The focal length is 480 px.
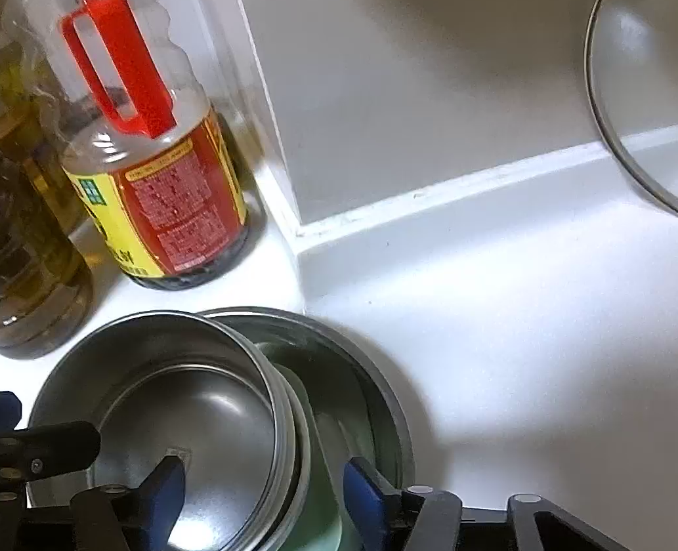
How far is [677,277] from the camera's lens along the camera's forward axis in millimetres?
323

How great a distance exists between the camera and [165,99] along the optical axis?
10.70 inches

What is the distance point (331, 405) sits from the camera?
257 mm

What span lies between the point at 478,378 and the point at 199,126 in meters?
0.23

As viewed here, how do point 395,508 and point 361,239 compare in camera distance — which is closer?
point 395,508

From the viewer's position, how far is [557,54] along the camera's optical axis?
0.932ft

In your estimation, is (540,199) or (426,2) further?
(540,199)

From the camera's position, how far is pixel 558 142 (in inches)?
13.19

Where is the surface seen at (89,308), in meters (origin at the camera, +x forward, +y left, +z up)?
(0.367, 0.202, -0.023)

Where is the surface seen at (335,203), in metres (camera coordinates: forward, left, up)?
(0.303, 0.001, 0.044)

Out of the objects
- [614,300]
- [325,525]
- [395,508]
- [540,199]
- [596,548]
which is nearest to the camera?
[596,548]

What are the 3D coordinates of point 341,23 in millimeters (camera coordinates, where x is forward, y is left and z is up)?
(229, -6, 128)

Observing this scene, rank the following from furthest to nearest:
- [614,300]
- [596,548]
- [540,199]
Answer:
1. [540,199]
2. [614,300]
3. [596,548]

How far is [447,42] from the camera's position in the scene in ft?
0.84

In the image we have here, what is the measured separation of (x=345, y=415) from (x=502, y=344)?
0.383 feet

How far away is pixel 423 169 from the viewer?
0.31 m

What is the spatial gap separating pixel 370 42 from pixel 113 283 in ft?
0.93

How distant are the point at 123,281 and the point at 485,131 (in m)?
0.30

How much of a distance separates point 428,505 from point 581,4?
319 mm

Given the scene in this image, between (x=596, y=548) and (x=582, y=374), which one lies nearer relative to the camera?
(x=596, y=548)

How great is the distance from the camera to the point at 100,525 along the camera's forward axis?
0.228 feet

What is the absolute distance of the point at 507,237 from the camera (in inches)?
14.02

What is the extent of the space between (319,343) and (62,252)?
21.6 centimetres
